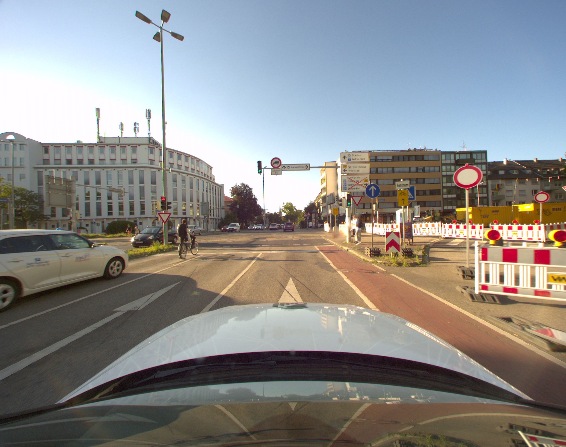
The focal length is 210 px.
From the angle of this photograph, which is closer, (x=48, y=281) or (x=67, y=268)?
(x=48, y=281)

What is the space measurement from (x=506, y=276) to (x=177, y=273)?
9.22 meters

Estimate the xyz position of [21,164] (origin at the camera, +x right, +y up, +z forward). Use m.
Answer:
(-58.77, 12.55, 46.93)

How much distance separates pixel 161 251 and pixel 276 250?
6633 mm

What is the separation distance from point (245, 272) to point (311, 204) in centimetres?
7055

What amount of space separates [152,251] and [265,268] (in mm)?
7948

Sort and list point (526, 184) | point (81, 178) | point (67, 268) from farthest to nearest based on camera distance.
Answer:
1. point (526, 184)
2. point (81, 178)
3. point (67, 268)

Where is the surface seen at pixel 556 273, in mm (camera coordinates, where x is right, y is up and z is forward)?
(7344, -1377, 5764)

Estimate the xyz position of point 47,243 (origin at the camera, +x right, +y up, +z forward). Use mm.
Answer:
(-5299, -462, 4684)

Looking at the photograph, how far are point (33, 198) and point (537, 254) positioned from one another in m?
72.0

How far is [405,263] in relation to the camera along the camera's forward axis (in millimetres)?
7174

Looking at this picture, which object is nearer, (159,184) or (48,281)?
(48,281)

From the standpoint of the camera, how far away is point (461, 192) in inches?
2047

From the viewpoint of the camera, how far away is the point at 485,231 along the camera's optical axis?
66.3 ft

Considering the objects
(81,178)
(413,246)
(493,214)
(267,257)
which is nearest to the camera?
(267,257)

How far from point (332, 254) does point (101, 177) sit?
200ft

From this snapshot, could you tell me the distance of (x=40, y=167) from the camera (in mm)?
47550

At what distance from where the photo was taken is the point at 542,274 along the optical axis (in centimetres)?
571

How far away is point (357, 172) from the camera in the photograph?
14166 millimetres

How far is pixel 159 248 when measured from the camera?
1224 centimetres

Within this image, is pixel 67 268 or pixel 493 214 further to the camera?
pixel 493 214

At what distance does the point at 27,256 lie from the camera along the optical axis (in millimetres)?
4246

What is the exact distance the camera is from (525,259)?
3787 millimetres
